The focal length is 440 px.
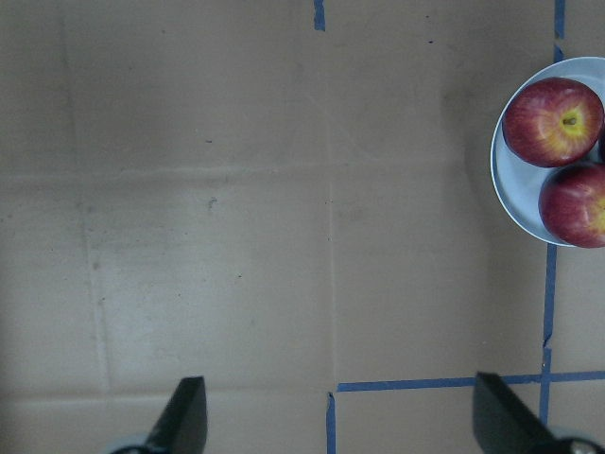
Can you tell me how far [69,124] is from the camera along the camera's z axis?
1.426ft

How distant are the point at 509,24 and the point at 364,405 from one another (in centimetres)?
42.0

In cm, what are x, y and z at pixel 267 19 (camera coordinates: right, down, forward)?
(-3.5, -20.2, 42.3)

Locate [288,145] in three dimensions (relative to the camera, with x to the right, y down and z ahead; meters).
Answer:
(-0.015, -0.084, 0.441)

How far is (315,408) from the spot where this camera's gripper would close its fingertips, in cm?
35.2

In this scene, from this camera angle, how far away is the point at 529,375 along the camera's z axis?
1.582 ft

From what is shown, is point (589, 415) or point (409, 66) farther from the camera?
point (589, 415)

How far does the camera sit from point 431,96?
435 millimetres

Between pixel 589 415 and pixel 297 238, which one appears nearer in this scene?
pixel 297 238

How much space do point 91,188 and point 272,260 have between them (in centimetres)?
19.8

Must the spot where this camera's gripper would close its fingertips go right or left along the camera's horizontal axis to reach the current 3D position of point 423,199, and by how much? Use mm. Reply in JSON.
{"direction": "right", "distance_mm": 110}

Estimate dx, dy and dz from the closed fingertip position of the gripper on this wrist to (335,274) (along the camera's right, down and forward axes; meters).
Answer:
(0.021, -0.009, 0.301)

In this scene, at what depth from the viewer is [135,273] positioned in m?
0.458

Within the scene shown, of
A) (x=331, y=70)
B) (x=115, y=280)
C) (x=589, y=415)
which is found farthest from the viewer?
(x=589, y=415)

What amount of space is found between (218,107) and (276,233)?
0.453 ft

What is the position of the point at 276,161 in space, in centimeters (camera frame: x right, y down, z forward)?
(-2.7, -6.8, 44.3)

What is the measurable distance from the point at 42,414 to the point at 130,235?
0.744ft

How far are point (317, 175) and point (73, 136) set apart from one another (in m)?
0.246

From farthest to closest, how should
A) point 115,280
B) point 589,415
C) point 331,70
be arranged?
1. point 589,415
2. point 115,280
3. point 331,70

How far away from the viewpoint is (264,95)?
43.3cm

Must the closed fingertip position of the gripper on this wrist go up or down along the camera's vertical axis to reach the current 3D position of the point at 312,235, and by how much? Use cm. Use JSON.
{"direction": "up", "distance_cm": 5.0}

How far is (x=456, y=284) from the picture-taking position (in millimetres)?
465

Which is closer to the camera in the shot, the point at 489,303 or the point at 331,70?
the point at 331,70

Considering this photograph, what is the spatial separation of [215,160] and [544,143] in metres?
0.303

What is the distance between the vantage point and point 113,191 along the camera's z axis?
0.445 metres

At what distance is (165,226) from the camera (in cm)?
45.1

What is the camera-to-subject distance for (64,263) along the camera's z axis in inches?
17.92
